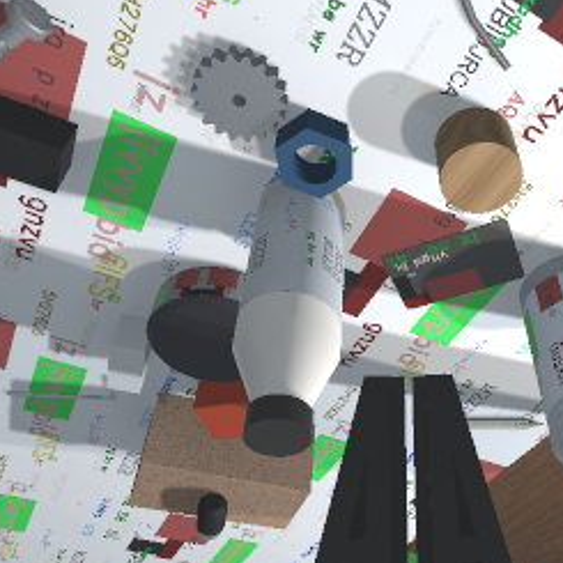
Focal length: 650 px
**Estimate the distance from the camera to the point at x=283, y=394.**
Around 28.9 centimeters.

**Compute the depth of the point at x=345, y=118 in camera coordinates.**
Its depth is about 35.9 centimeters.

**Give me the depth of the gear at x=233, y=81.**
34.2 centimeters, roughly.

